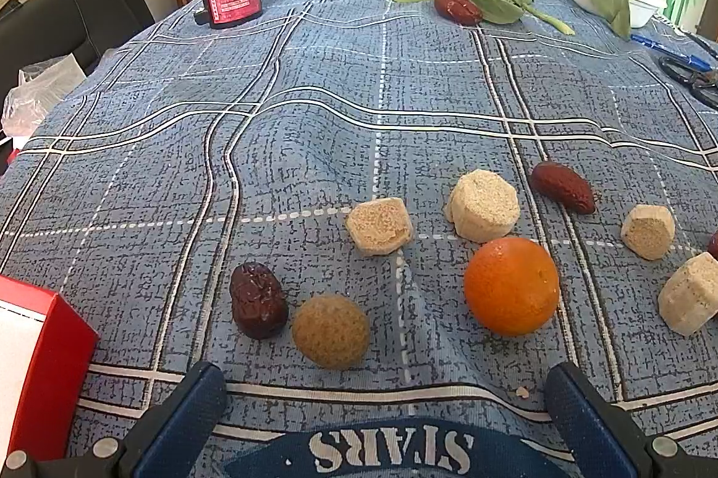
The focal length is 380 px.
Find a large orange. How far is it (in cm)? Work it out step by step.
Position in the image: (511, 276)
Endpoints: (511, 236), (511, 335)
Apparent span = 335 - 236 = 99 px
Actual span ≈ 3.0 cm
Depth = focal length × actual span / apparent span = 380 × 3.0 / 99 = 11.5 cm
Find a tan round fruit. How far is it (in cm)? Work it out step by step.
Position in the image: (329, 329)
Endpoints: (304, 304), (360, 360)
Apparent span = √((360 - 304)² + (360 - 304)²) = 79 px
Actual span ≈ 2.3 cm
Depth = focal length × actual span / apparent span = 380 × 2.3 / 79 = 11.1 cm
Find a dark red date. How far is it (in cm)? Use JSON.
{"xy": [257, 296], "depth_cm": 11.7}
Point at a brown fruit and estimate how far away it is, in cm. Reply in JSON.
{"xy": [556, 181], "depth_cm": 15.3}
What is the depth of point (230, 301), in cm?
12.8
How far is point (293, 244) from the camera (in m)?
0.14
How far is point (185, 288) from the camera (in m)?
0.13
